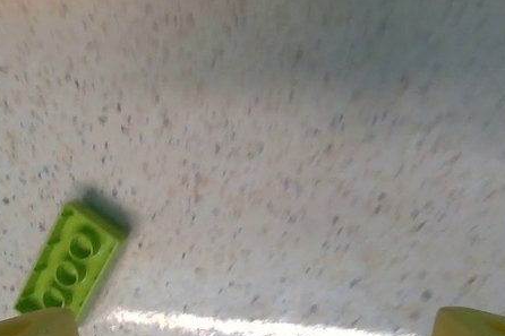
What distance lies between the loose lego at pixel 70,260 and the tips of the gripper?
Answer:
142 millimeters.
